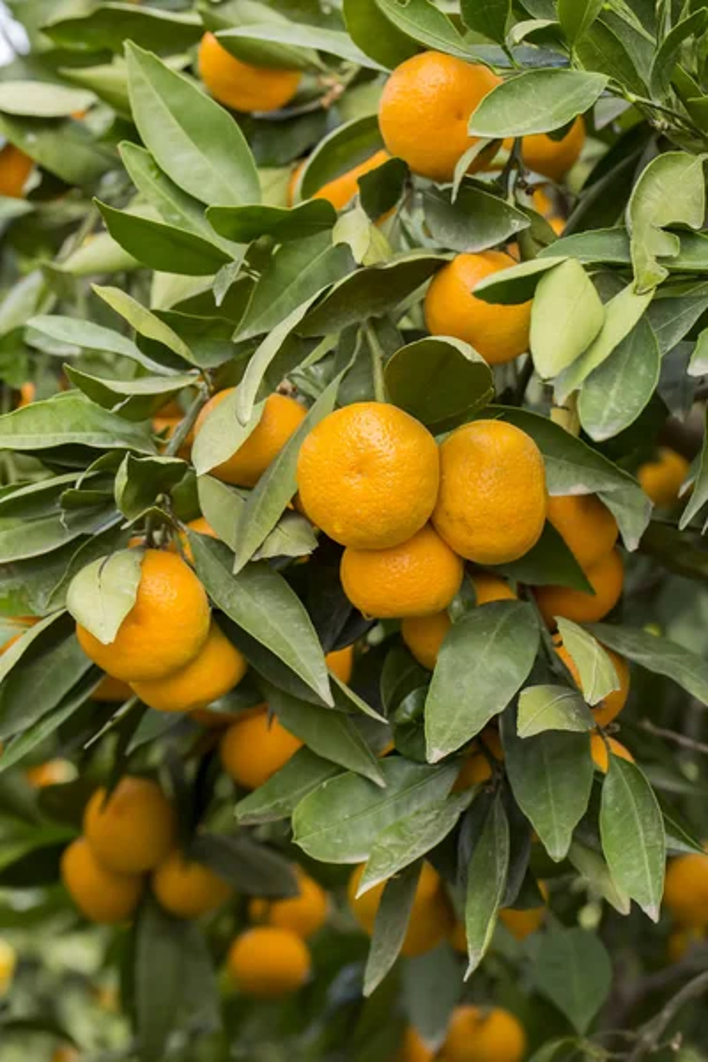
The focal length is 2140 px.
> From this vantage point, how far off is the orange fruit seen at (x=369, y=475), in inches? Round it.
33 inches.
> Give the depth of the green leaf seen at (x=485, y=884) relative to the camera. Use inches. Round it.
36 inches.
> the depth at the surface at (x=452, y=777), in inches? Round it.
38 inches.
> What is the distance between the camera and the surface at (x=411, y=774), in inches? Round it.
38 inches.
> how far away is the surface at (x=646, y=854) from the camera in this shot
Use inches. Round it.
35 inches.
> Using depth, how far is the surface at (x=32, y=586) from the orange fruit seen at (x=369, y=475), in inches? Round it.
7 inches.
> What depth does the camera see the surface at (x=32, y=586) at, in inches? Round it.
37 inches.
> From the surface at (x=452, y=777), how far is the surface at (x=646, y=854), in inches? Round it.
4 inches.
